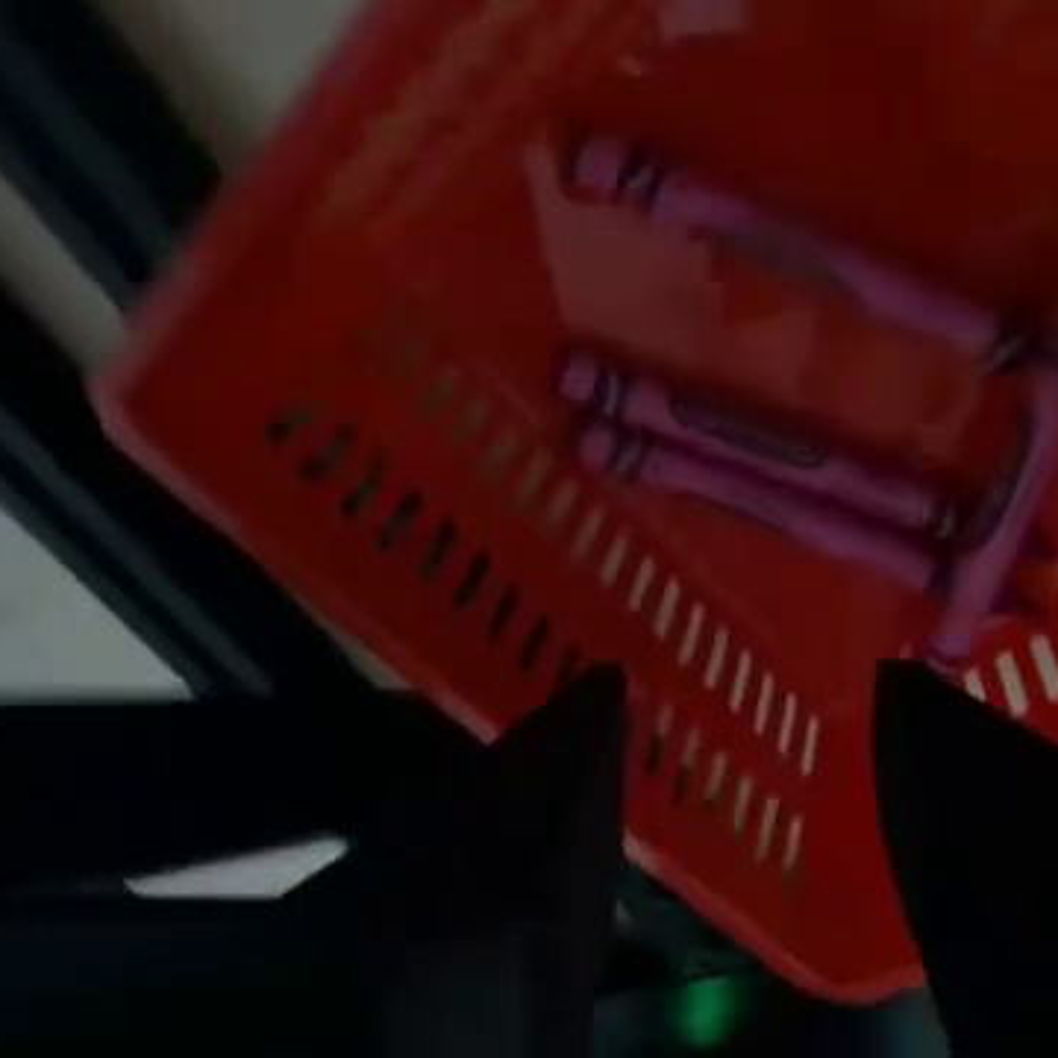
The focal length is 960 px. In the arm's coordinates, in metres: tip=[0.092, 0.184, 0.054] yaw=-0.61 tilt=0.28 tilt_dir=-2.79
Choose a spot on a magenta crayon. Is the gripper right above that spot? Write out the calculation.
Magenta crayon: at (618, 171)
Where the gripper would land: (774, 429)
Offset right in the image ≈ -0.026 m
Offset up in the image ≈ 0.041 m
Image right, in the arm's axes = (cos(yaw), sin(yaw)) = (cos(-0.61), sin(-0.61)) = (0.820, -0.573)
Image up, in the arm's axes = (-sin(yaw), cos(yaw)) = (0.573, 0.820)
Move = offset right * image right + offset up * image up = -0.026 * (0.820, -0.573) + 0.041 * (0.573, 0.820) = (0.002, 0.049) m
Goal = tip + move = (0.092, 0.184) + (0.002, 0.049) = (0.094, 0.233) m
Length of the move = sqrt(0.002^2 + 0.049^2) = 0.049 m
Lined up (within 0.02 m)? 0.049 >= 0.02, so no
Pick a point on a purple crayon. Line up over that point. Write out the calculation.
Purple crayon: at (618, 395)
Where the gripper would land: (774, 429)
Offset right in the image ≈ -0.027 m
Offset up in the image ≈ 0.006 m
Image right, in the arm's axes = (cos(yaw), sin(yaw)) = (cos(-0.61), sin(-0.61)) = (0.820, -0.573)
Image up, in the arm's axes = (-sin(yaw), cos(yaw)) = (0.573, 0.820)
Move = offset right * image right + offset up * image up = -0.027 * (0.820, -0.573) + 0.006 * (0.573, 0.820) = (-0.019, 0.020) m
Goal = tip + move = (0.092, 0.184) + (-0.019, 0.020) = (0.073, 0.204) m
Length of the move = sqrt((-0.019)^2 + 0.020^2) = 0.028 m
Lined up already (within 0.02 m)? 0.028 >= 0.02, so no
